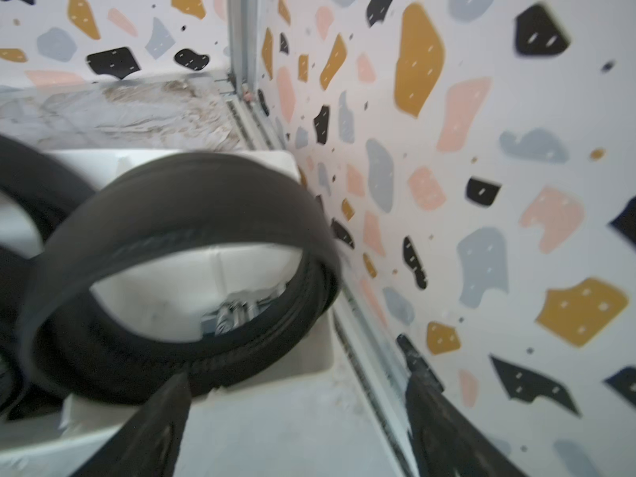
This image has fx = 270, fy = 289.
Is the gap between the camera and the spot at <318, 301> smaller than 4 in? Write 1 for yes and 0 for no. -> 0
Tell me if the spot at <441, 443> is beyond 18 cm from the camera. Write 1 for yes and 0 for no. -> 0
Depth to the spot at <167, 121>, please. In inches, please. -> It's roughly 12 in from the lens.
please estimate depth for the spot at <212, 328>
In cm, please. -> About 20 cm from the camera.
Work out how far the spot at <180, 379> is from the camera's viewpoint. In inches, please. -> Close to 3 in.
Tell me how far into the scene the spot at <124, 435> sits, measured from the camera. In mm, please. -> It's 63 mm away.
